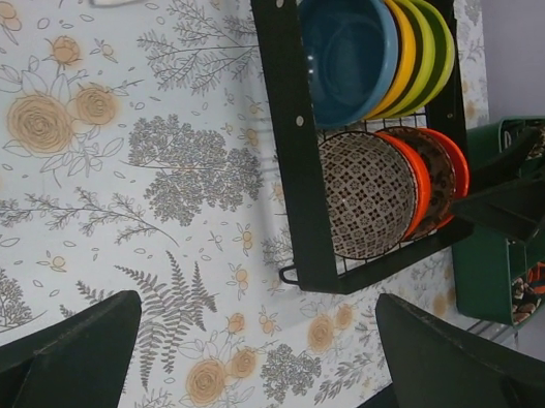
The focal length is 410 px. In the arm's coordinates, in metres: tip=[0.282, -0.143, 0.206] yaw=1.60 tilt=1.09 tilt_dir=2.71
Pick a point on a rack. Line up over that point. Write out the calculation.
Rack: at (290, 155)
Where the gripper would land: (90, 284)
Error right in the picture ≈ 0.149 m
Error up in the picture ≈ 0.110 m
Picture right, in the arm's axes = (cos(yaw), sin(yaw)) = (cos(1.60), sin(1.60)) = (-0.029, 1.000)
Picture up, in the arm's axes = (-sin(yaw), cos(yaw)) = (-1.000, -0.029)
Move = error right · picture right + error up · picture up = 0.149 · (-0.029, 1.000) + 0.110 · (-1.000, -0.029) = (-0.114, 0.146) m
New position = tip + move = (0.282, -0.143) + (-0.114, 0.146) = (0.168, 0.003) m
Length of the move = √((-0.114)² + 0.146²) = 0.185 m
Lined up before the move (within 0.02 m)? 0.185 ≥ 0.02, so no
